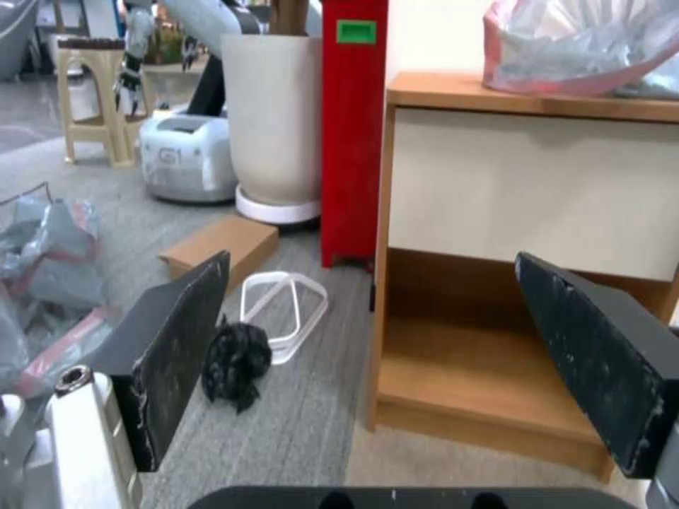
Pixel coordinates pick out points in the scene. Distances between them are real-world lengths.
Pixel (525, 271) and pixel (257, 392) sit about 62.8 cm from each other.
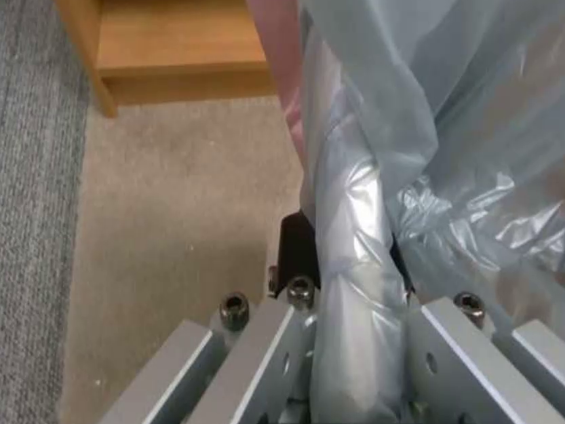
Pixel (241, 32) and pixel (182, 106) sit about 11.5 cm from each other.
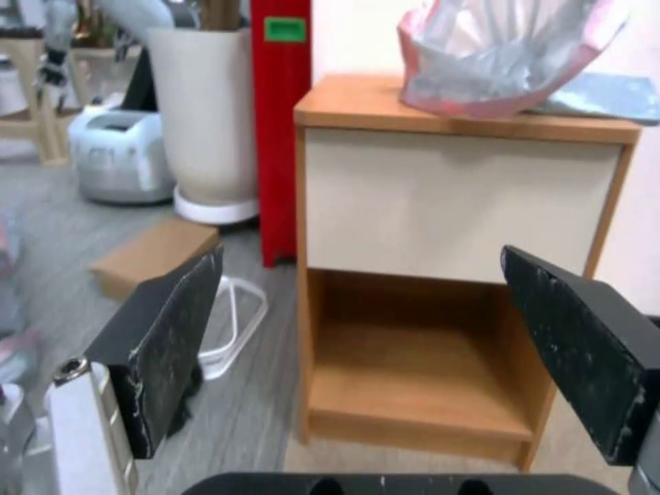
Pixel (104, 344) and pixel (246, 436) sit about 58.7 cm from each other.
